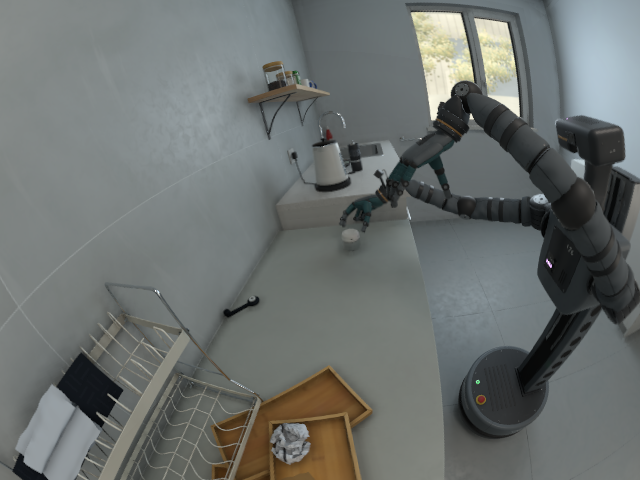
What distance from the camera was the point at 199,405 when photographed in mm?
415

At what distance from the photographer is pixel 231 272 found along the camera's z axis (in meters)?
0.734

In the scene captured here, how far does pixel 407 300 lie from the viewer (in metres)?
0.588

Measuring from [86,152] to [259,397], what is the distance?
57.6cm

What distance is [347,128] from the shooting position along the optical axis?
6.948ft

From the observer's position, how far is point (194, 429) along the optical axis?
1.180ft

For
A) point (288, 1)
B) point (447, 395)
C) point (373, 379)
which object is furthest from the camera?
point (288, 1)

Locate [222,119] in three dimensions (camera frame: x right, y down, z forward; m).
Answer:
(-0.333, -0.412, 0.708)

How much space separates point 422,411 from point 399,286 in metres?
0.357

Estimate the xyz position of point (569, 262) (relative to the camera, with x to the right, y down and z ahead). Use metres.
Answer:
(0.569, 0.051, 0.337)

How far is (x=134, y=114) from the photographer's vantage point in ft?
1.230

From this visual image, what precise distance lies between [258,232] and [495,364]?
48.07 inches

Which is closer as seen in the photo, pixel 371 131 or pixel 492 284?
pixel 492 284

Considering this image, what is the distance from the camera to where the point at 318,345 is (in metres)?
0.530

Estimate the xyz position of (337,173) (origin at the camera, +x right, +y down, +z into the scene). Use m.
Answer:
(0.079, -0.301, 1.062)

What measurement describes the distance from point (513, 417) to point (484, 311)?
0.840 meters

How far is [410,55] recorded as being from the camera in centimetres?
161.4

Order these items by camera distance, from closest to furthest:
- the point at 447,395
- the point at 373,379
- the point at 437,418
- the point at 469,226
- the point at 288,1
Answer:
the point at 437,418, the point at 373,379, the point at 447,395, the point at 288,1, the point at 469,226

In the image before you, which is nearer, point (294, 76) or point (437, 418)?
point (437, 418)

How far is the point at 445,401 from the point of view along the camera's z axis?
0.911m

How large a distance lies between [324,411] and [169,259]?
1.549 feet

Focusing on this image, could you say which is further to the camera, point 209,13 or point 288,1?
point 288,1

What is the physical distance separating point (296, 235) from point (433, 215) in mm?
1928
